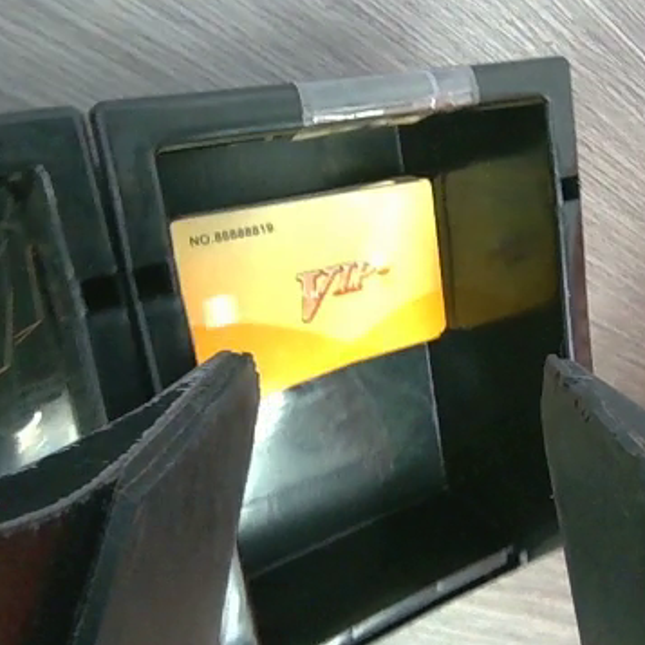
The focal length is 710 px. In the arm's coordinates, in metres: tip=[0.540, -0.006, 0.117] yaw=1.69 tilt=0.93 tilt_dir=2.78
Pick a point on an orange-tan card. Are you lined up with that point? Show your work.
Orange-tan card: at (317, 284)
Where the gripper would land if lowered straight down: (267, 326)
Error right in the picture: about 0.016 m
Error up in the picture: about 0.012 m
Picture right, in the arm's axes = (cos(yaw), sin(yaw)) = (cos(1.69), sin(1.69)) = (-0.119, 0.993)
Picture up, in the arm's axes = (-sin(yaw), cos(yaw)) = (-0.993, -0.119)
Move = error right * picture right + error up * picture up = 0.016 * (-0.119, 0.993) + 0.012 * (-0.993, -0.119) = (-0.014, 0.014) m
New position = tip + move = (0.540, -0.006) + (-0.014, 0.014) = (0.526, 0.008) m
Length of the move = sqrt((-0.014)^2 + 0.014^2) = 0.01980 m
Lined up (within 0.02 m)? 0.01980 < 0.02, so yes
